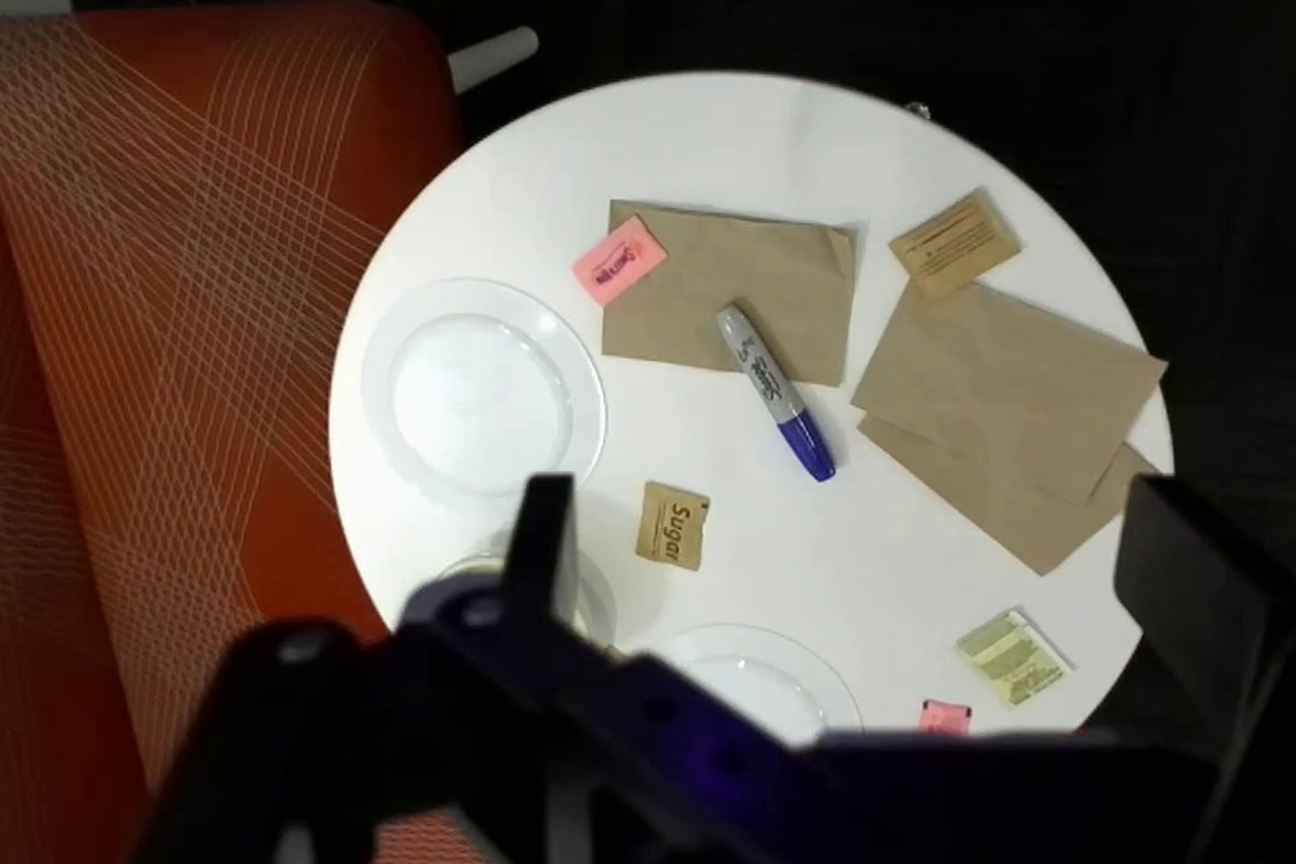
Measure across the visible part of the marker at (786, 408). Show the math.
True size ≈ 14.0 cm
Opposite edges: (723, 307), (830, 478)
Apparent size = sqrt((830 - 723)^2 + (478 - 307)^2) = 202 px
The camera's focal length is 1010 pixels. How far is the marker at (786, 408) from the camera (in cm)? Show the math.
Distance = focal length * true size / apparent size = 1010 * 14.0 / 202 = 70.0 cm
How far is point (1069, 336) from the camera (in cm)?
63.8
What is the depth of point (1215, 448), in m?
1.407
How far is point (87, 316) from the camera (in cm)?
107.2
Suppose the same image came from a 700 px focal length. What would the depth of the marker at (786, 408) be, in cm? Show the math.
Distance = focal length * true size / apparent size = 700 * 14.0 / 202 = 48.5 cm
